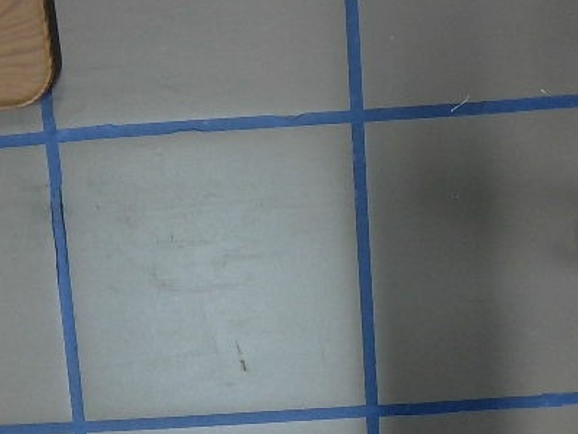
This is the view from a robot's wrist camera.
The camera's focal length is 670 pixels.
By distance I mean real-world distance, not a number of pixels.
Measure the straight-line distance from the spot at 375,205 to the spot at 451,120.
Answer: ~88 millimeters
how far away is the spot at 221,182 from the camera in this shot
Answer: ~527 millimeters
From this vantage point, how far off is the spot at 375,205?
Answer: ~523 millimeters
Estimate how far the spot at 428,162 lies from the spot at 221,182 in the physical scene.
Answer: ~163 millimeters
Distance of the spot at 195,227 from the lens?
Answer: ~532 millimeters
At what distance from the camera does the spot at 215,179 appear?
Answer: ~527 millimeters
In this image, is the spot at 451,120 over 800 millimeters away from the camera? Yes or no?
Answer: no
Measure the spot at 215,179 to the spot at 195,227, straight line.
Answer: ~41 millimeters
